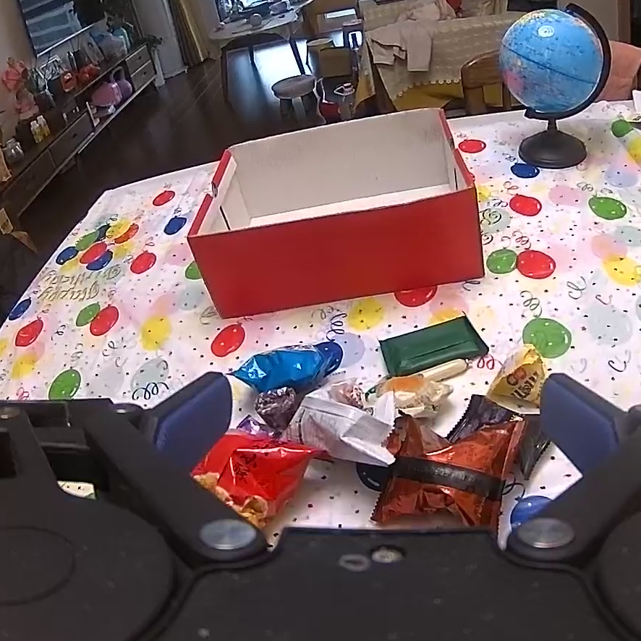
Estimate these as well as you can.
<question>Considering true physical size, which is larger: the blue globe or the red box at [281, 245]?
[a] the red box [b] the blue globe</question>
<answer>a</answer>
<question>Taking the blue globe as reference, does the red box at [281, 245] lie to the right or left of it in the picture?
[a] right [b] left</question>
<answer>b</answer>
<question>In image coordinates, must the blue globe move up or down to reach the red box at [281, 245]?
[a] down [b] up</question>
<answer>a</answer>
